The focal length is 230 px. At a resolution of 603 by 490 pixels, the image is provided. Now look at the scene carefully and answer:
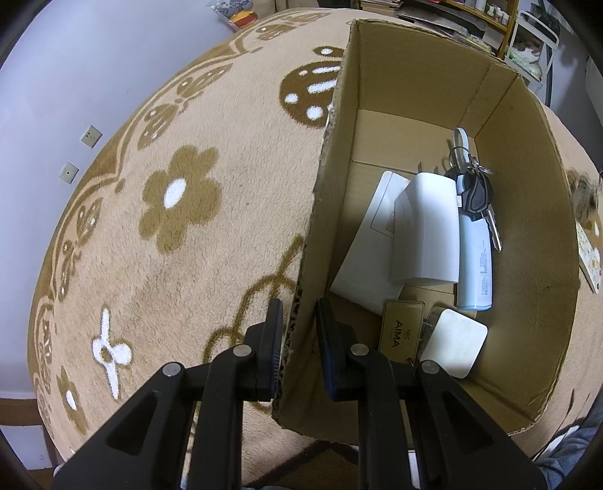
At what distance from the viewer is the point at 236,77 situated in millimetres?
259

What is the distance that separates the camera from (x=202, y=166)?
221 mm

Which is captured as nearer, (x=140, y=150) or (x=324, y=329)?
(x=324, y=329)

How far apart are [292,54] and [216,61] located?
0.157 m

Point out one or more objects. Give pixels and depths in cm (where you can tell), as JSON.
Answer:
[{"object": "cardboard box", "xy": [534, 210]}, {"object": "pale blue power bank", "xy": [475, 259], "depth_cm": 13.6}, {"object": "gold tag", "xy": [401, 333], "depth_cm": 14.5}, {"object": "white block", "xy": [426, 230], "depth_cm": 11.0}, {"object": "tan plush cover", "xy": [169, 225], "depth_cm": 20.9}]

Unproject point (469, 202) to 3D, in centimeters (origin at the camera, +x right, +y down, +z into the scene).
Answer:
(12.5, -3.2, 13.5)

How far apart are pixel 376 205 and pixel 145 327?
243 mm

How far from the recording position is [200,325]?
18.3cm

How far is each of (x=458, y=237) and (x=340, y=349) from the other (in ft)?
0.292

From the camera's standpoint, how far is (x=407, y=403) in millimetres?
61

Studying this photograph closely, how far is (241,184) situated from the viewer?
0.206m

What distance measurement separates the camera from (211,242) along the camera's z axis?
19.7cm

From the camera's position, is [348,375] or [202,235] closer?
[348,375]

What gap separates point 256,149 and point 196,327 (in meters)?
0.176

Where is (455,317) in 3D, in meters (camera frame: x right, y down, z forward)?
(0.112, 0.051, 0.133)

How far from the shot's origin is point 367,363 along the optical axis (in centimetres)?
6.9

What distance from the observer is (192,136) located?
23.8 cm

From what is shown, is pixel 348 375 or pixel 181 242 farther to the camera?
pixel 181 242
